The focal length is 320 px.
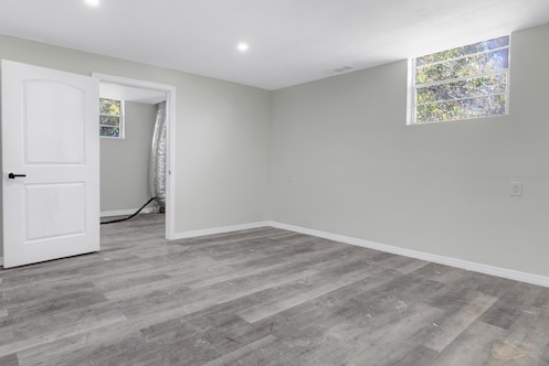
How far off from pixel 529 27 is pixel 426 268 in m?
2.58

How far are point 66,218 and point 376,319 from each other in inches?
133

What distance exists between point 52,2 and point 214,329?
2946 millimetres

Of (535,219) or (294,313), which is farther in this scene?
(535,219)

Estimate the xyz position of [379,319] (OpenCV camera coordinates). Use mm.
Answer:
(747, 989, 2446)

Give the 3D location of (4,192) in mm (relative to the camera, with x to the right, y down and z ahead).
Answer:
(-2764, 95, 3081)

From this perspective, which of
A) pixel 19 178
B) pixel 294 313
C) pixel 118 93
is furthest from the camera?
pixel 118 93

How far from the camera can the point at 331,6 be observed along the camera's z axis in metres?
2.82

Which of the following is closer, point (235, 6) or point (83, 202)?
point (235, 6)

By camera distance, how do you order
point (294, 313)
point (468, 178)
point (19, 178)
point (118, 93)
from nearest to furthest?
point (294, 313) → point (19, 178) → point (468, 178) → point (118, 93)

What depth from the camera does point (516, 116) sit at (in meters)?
3.46

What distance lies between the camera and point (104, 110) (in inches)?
265

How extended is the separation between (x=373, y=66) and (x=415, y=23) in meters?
1.31

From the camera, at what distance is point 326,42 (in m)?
3.63

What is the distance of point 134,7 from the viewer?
8.90ft

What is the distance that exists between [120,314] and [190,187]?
2759mm

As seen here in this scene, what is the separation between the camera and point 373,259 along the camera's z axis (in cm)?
399

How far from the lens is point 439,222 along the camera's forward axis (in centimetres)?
398

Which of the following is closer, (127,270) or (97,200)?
(127,270)

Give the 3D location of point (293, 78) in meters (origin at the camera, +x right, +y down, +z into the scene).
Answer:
(0.27, -1.64, 5.13)

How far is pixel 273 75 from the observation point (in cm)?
495

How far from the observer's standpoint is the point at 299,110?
5.48 m

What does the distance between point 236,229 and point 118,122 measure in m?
3.85
